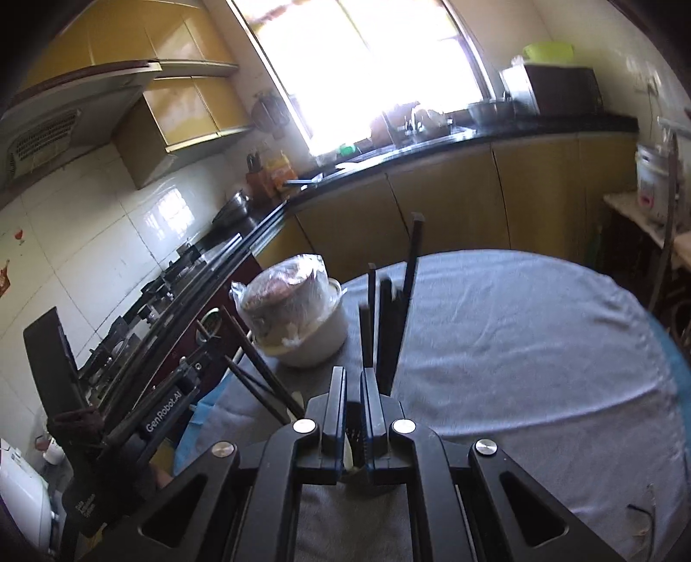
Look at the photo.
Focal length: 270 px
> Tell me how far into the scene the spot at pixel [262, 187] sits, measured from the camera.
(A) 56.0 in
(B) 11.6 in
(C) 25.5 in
(A)
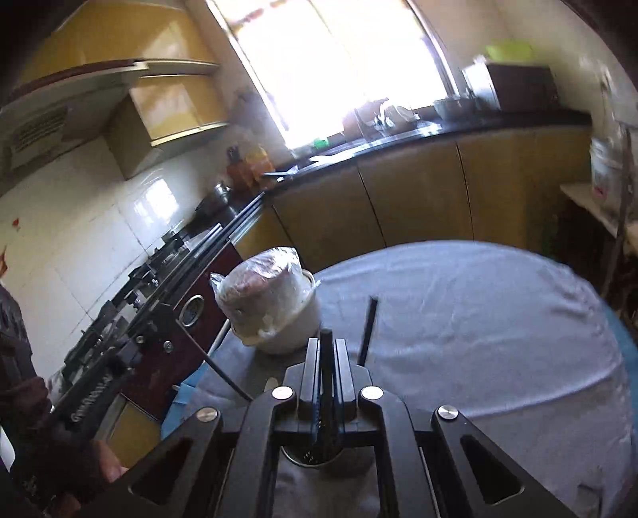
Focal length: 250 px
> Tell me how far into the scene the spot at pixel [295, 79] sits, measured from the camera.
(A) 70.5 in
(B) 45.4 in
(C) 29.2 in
(B)
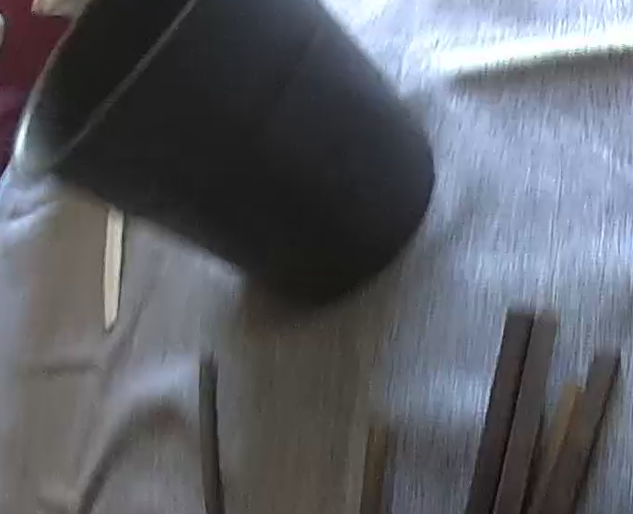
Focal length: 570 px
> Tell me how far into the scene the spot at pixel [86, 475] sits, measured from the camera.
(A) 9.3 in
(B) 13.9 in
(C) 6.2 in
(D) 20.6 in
(A)
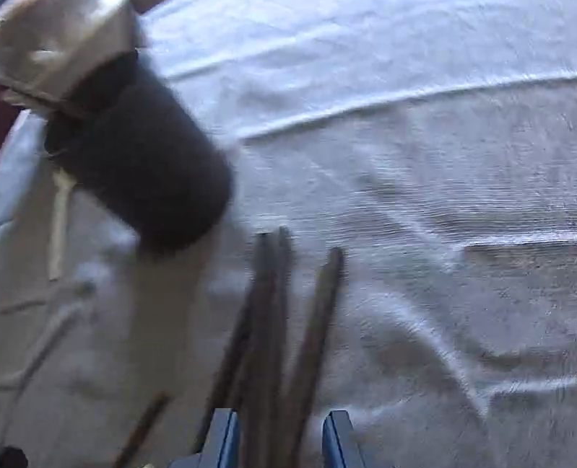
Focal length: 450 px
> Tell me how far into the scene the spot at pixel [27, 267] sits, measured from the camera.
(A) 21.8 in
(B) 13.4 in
(B)
